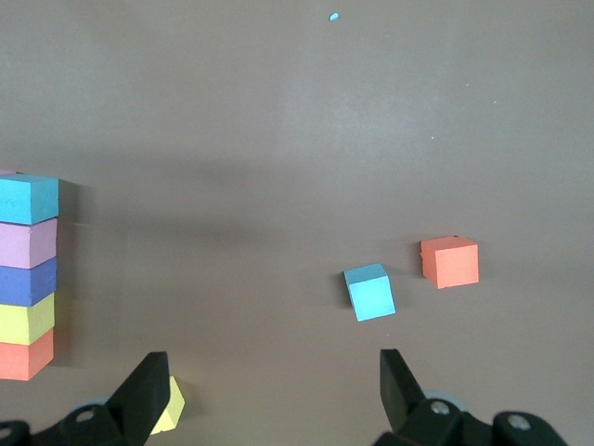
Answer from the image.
**I need to line up with the blue block located at (368, 282). How far sideways?**
Right: 114 mm.

**What distance is the blue block located at (368, 282) from the camera at?**
About 522 mm.

